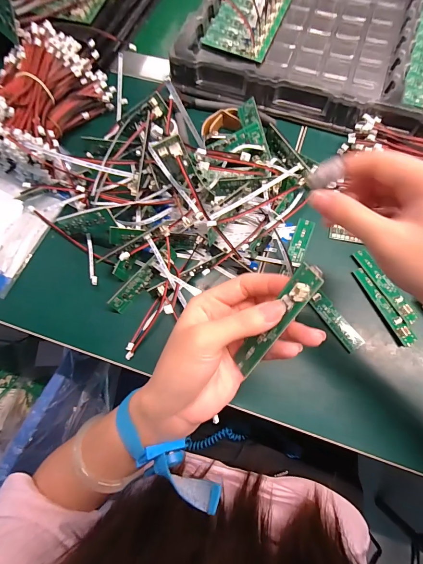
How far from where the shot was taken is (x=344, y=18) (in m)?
0.411

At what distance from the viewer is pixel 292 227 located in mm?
323

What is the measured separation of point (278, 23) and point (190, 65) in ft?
0.502

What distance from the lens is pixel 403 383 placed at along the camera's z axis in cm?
27.6

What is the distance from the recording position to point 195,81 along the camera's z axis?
0.373 m

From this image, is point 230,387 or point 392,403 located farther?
point 392,403

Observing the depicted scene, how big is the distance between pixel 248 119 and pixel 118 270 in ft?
0.709

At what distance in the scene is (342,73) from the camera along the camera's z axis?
0.380 metres

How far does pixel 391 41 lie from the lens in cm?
38.9

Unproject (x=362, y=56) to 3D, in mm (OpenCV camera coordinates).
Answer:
(195, -291, 385)

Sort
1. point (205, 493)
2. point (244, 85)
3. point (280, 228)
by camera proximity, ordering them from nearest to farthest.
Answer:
point (205, 493)
point (280, 228)
point (244, 85)

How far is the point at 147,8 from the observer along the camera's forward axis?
425 mm

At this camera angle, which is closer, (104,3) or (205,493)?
(205,493)

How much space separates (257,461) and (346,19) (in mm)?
587

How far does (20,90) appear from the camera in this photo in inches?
12.00

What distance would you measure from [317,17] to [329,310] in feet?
1.354

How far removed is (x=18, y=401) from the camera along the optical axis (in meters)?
0.587

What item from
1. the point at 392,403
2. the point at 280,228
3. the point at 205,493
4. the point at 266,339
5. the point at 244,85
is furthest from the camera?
the point at 244,85

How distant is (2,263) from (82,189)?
0.119 m

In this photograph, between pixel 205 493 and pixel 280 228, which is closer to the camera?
pixel 205 493

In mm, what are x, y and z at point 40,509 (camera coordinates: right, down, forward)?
(-136, 181, 237)

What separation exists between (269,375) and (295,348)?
118mm

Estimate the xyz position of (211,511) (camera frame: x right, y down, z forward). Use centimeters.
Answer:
(0.0, 15.5, 20.1)
